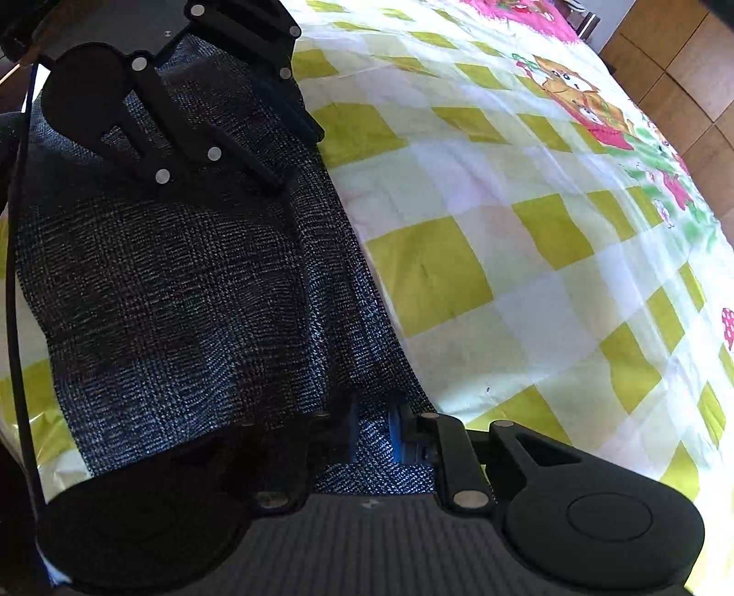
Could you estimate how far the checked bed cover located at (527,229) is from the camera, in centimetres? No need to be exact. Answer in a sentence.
As far as I can tell, the checked bed cover located at (527,229) is 20 centimetres from the camera.
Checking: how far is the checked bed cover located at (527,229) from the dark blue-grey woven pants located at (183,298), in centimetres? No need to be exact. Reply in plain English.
Straight-line distance, the checked bed cover located at (527,229) to the dark blue-grey woven pants located at (183,298): 20 centimetres.
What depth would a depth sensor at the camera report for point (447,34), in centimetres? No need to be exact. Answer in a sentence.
The camera's distance to point (447,34) comes out to 37 centimetres.
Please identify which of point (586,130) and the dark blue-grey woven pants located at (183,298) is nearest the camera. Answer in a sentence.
Between point (586,130) and the dark blue-grey woven pants located at (183,298), the one more in the foreground is the dark blue-grey woven pants located at (183,298).
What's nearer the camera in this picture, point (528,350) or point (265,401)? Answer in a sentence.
Looking at point (528,350) and point (265,401), the camera sits closer to point (265,401).
